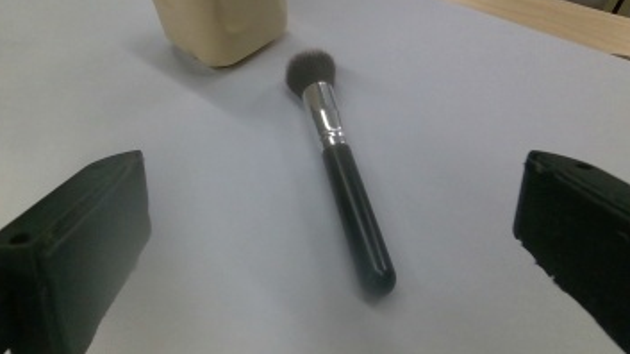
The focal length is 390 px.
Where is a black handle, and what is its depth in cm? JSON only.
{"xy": [373, 265], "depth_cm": 16.6}
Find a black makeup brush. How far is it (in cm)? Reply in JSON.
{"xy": [311, 74], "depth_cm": 24.8}
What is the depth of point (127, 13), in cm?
36.7
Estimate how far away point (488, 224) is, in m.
0.191
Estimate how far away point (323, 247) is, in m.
0.189
